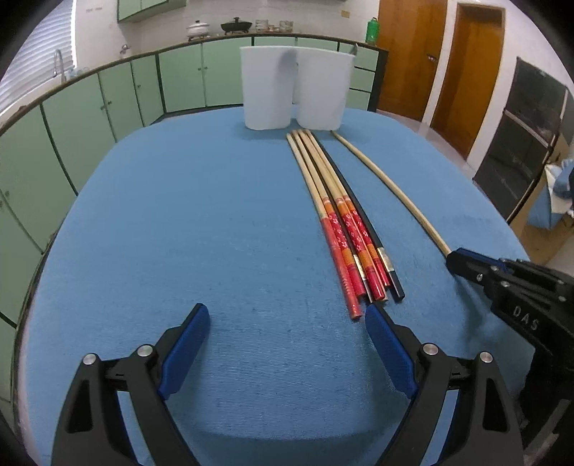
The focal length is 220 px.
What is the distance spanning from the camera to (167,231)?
0.15 meters

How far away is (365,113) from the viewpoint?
1.238 feet

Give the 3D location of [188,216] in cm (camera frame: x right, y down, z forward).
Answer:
(-8.1, -2.2, 16.7)

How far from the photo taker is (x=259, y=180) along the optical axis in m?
0.20

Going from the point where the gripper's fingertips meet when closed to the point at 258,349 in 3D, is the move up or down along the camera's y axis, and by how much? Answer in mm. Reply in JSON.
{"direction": "down", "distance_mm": 23}

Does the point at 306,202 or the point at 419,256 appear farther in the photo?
the point at 306,202

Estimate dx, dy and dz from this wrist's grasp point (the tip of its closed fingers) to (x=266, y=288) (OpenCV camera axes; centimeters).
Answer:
(-1.2, -0.7, 0.1)

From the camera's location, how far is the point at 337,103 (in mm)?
254

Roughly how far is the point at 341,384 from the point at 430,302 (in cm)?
8.7

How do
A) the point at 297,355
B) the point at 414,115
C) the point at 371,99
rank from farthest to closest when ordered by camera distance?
1. the point at 414,115
2. the point at 371,99
3. the point at 297,355

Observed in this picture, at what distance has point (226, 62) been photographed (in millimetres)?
1400

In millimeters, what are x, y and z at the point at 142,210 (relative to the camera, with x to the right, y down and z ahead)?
(-132, -30, 169)

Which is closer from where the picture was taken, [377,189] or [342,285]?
[342,285]

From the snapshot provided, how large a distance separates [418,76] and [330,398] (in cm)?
310.3

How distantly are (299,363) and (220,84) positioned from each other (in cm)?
221.7

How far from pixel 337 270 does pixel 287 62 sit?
0.25m

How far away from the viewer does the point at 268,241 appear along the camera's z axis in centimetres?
15.5

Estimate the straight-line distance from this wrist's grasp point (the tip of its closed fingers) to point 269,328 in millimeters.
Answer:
21

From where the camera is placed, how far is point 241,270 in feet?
0.46

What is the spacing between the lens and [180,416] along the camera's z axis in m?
0.08

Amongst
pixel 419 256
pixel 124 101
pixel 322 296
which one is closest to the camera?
pixel 322 296

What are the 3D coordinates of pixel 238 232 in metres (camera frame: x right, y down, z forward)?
(-0.035, -0.008, 0.158)

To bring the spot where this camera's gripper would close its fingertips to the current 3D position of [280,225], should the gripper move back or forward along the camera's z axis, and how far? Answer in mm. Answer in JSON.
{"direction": "forward", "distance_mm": 35}

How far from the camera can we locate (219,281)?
133 millimetres

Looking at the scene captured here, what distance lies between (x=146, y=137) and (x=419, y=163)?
424 millimetres

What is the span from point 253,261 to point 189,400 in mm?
96

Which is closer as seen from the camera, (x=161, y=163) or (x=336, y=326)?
(x=336, y=326)
